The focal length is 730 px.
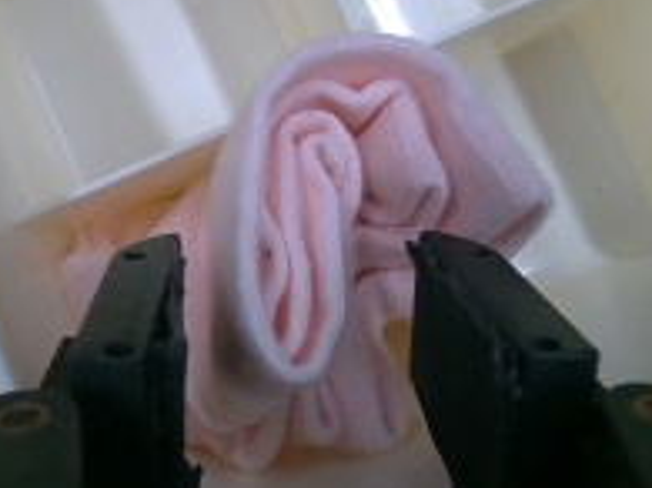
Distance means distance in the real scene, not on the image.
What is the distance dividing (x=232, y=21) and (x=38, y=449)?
0.128m

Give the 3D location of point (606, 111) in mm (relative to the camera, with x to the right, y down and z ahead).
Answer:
(65, -31, 180)

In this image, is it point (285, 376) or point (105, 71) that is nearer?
point (285, 376)

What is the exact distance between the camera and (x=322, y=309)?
101 mm

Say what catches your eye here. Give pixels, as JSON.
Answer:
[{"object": "rolled pink cloth", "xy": [352, 232]}]

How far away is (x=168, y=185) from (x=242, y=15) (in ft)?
0.173

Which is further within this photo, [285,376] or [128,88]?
[128,88]

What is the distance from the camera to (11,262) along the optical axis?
0.107 meters

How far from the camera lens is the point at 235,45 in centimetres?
16.7

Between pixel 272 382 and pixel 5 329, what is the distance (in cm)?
3.4

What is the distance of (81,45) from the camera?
0.161 m

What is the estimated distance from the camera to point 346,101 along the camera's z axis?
10.8 cm

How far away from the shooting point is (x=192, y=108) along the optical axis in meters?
0.165

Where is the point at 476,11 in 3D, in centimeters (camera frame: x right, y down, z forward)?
(3.5, -5.5, 17.7)

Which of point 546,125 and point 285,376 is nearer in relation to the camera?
point 285,376

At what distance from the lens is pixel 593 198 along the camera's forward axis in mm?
179

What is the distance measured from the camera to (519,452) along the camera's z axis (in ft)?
0.242

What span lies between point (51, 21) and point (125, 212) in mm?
52
